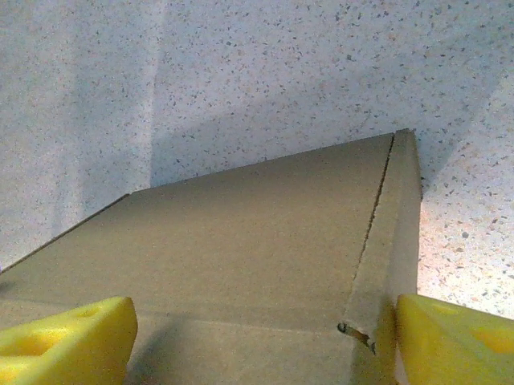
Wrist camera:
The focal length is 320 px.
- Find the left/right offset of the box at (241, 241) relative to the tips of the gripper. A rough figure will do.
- Left by 9 mm
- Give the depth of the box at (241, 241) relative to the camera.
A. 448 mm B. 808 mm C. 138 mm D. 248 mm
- C.
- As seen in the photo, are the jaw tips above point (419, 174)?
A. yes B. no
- B.
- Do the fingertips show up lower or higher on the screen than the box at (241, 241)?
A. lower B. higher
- A.
